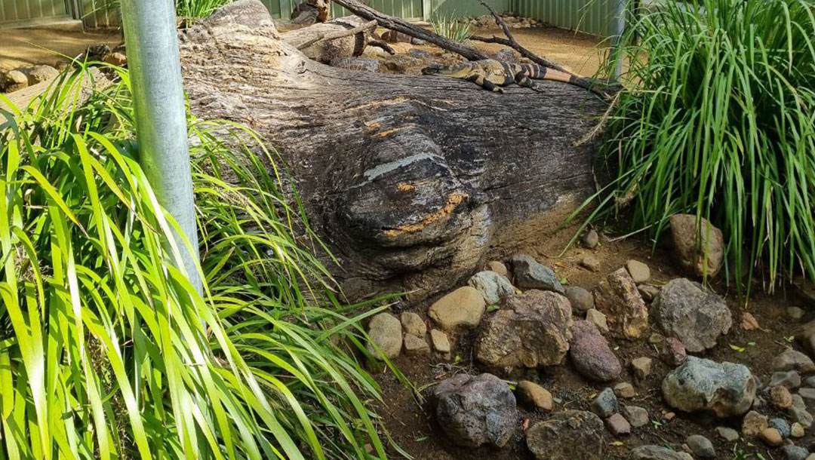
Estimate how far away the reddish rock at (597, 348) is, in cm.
295.9
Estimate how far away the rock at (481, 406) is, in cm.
257.8
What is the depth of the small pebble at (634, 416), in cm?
279.9
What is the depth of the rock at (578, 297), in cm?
324.6
